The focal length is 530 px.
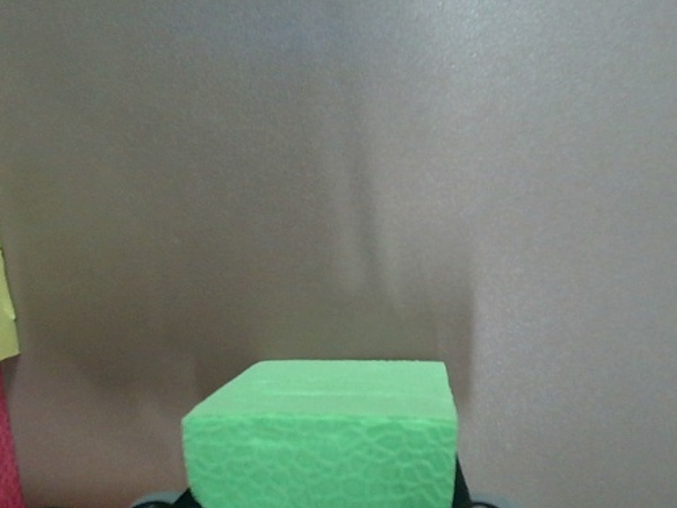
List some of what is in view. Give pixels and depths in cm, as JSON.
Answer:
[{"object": "green block", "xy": [324, 474], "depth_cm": 10.6}]

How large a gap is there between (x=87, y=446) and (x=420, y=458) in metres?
0.128

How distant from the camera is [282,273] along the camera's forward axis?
0.169 metres

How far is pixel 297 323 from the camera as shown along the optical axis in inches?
6.69

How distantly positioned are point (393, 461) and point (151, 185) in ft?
0.374

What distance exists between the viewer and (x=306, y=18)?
0.162 meters

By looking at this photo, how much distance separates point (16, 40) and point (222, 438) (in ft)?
0.456

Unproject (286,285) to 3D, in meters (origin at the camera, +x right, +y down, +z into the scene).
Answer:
(-0.016, 0.010, 0.169)

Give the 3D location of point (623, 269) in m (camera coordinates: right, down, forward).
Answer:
(0.091, 0.005, 0.161)

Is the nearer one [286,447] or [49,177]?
[286,447]

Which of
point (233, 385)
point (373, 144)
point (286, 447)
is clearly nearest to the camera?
point (286, 447)

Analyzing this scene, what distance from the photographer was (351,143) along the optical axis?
0.164 meters

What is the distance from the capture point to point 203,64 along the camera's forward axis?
165 mm

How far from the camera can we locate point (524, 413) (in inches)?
6.58

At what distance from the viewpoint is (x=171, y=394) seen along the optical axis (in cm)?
17.5

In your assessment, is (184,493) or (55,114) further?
(55,114)

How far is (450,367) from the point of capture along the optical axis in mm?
168

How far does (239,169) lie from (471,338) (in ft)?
0.297
